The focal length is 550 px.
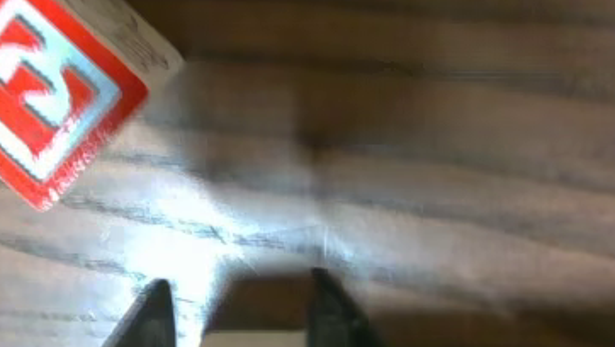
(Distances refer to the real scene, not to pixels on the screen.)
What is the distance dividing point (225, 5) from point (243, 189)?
39 millimetres

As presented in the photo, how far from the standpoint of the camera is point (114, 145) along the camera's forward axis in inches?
4.59

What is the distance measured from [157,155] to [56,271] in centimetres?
3.9

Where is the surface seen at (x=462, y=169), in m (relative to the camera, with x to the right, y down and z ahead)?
(0.032, -0.001, 0.120)

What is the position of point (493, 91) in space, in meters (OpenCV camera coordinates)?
(0.037, -0.017, 0.115)

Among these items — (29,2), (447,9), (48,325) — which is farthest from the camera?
(48,325)

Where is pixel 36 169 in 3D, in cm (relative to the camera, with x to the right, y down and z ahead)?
(-4.5, -0.1, 8.7)

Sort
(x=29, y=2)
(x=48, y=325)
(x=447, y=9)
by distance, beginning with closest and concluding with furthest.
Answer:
1. (x=29, y=2)
2. (x=447, y=9)
3. (x=48, y=325)

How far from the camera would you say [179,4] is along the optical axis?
0.107m

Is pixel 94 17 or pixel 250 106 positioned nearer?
pixel 94 17

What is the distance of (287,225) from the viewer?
0.405 feet

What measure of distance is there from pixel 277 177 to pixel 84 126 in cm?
4.7

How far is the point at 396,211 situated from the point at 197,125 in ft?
0.152

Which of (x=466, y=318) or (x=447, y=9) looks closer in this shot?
(x=447, y=9)

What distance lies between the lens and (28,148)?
8.5 centimetres

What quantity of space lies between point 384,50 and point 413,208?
0.113 ft

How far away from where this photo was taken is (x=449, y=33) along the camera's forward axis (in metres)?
0.111

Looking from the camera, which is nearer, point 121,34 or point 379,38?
point 121,34

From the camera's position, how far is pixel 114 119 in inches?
3.33

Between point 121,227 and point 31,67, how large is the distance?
0.167 ft

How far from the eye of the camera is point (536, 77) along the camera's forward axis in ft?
0.376

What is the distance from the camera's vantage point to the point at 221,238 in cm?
12.4

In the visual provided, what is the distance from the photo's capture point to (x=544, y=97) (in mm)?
116
